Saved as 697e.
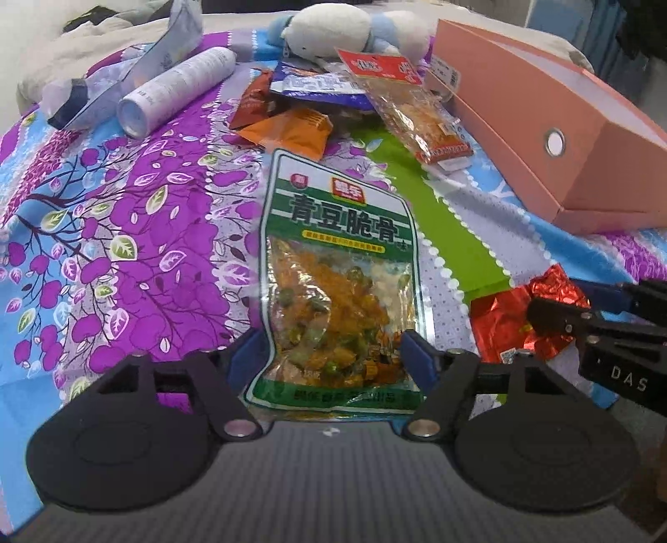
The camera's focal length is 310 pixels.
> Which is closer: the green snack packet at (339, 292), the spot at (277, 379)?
the spot at (277, 379)
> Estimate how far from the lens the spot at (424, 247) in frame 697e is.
20.2 centimetres
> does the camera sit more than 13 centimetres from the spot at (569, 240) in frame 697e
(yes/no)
yes
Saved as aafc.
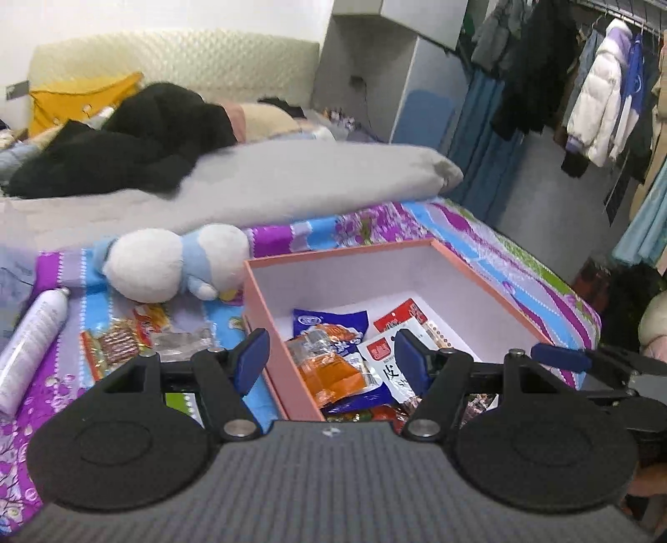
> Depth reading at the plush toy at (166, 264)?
38.5 centimetres
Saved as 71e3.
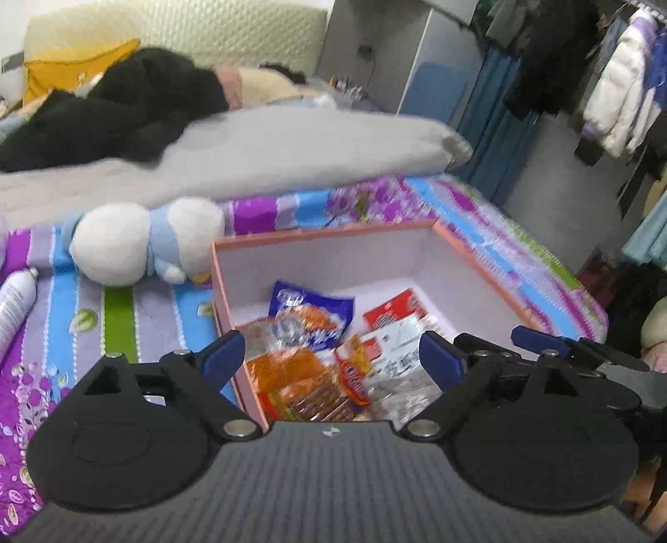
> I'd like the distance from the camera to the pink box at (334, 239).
39.2 centimetres
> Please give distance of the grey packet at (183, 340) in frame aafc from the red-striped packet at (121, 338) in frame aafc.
10.2 centimetres
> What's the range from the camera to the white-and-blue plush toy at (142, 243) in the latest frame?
33.7 centimetres
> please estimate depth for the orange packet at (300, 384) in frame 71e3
29.8 centimetres
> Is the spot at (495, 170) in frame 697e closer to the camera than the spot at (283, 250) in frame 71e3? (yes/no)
yes
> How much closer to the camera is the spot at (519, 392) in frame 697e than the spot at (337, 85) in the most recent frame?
176.5 centimetres
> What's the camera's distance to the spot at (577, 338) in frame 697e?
12.7 centimetres
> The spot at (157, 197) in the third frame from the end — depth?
20.8 centimetres
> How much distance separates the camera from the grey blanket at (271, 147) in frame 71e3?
66.3 centimetres
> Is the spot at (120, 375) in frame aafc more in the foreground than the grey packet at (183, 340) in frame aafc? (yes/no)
yes
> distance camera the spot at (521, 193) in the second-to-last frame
206.4 centimetres
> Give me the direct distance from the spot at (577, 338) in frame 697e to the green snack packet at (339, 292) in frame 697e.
13.5 centimetres
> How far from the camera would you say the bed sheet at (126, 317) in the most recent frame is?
33.4 centimetres
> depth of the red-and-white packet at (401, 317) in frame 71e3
40.2 centimetres
